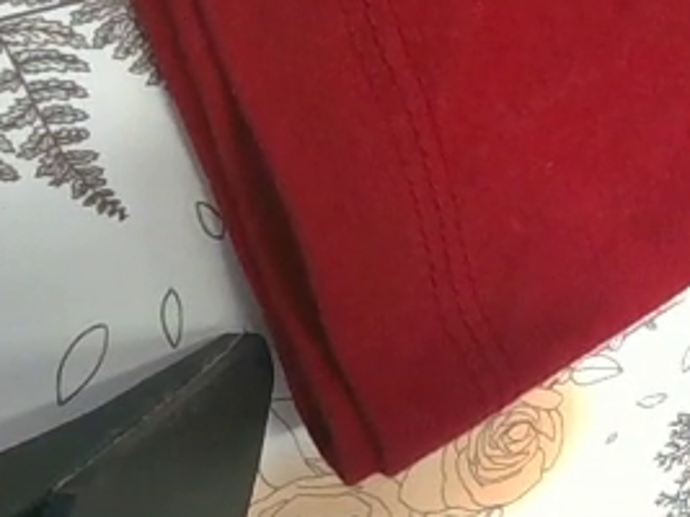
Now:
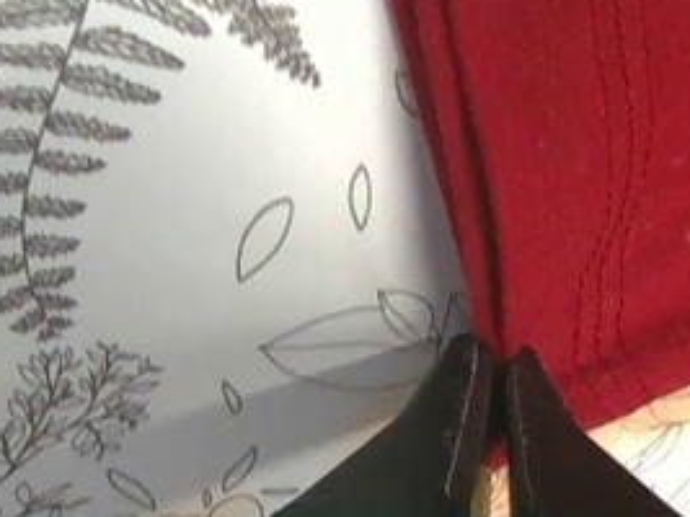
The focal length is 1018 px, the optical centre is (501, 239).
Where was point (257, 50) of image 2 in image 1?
[64, 190]
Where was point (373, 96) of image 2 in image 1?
[178, 226]
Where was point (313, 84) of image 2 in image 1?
[120, 217]
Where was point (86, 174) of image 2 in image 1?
out of view
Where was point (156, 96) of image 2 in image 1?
out of view
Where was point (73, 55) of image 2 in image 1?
out of view
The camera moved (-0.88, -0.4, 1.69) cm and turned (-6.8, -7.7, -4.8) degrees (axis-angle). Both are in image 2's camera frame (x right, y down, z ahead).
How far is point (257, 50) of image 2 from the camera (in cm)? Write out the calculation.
Same point in image 1: (64, 190)
Lens distortion: small
With the camera's turn undone = (64, 190) rotated by (6.8, 7.7, 4.8) degrees = (223, 43)
Parallax in x = 223 - 257 = -34 px
Pixels from centre = 223 - 501 = -278 px
Depth = (focal length * move right - pixels from centre * move ahead) / parallax = (1018 * (-0.88) - (-278) * 1.69) / (-34) = (-895.84 - (-469.82)) / (-34) = -426.02 / (-34) = 12.5 cm
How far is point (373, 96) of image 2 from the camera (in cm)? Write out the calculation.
Same point in image 1: (178, 226)
Lens distortion: small
With the camera's turn undone = (178, 226) rotated by (6.8, 7.7, 4.8) degrees = (328, 86)
Parallax in x = 328 - 373 = -45 px
Pixels from centre = 328 - 501 = -173 px
Depth = (focal length * move right - pixels from centre * move ahead) / parallax = (1018 * (-0.88) - (-173) * 1.69) / (-45) = (-895.84 - (-292.37)) / (-45) = -603.47 / (-45) = 13.4 cm
